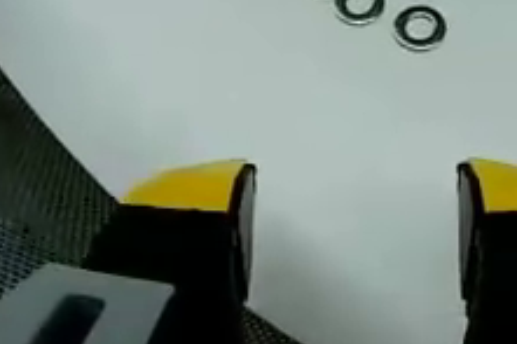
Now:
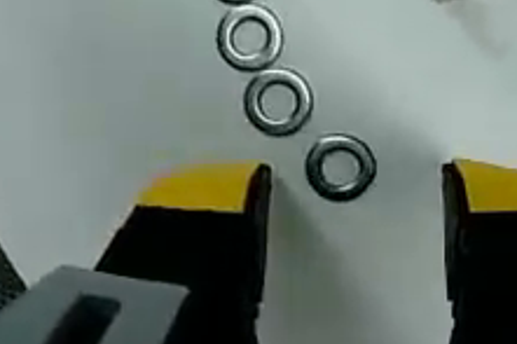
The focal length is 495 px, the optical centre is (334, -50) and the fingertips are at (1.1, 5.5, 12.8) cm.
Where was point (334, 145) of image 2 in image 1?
[411, 8]
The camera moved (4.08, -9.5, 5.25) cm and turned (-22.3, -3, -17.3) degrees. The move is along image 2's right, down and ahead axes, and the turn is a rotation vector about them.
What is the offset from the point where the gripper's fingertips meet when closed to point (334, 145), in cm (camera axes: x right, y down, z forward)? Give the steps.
Same point in image 1: (411, 8)
Lens distortion: significant, but it mostly cancels in the depth
Without the rotation = (411, 8) rotated by (22.3, 3, 17.3) degrees = (448, -160)
Shift in y = -160 − 145 = -305 px
Pixels from centre = -160 − (-50) = -110 px
Depth = (focal length × move down − pixels from centre × move ahead) / shift = (495 × (-9.5) − (-110) × 5.25) / (-305) = (-4702.5 − (-577.5)) / (-305) = -4125 / (-305) = 13.5 cm
Right of the camera ≈ 0.0 cm
Down from the camera ≈ 5.6 cm
From the fingertips = (right, down, depth) − fingertips = (0.0, 5.6, 13.5) − (1.1, 5.5, 12.8) = (-1.1, 0.1, 0.7) cm
Between the fingers? maybe
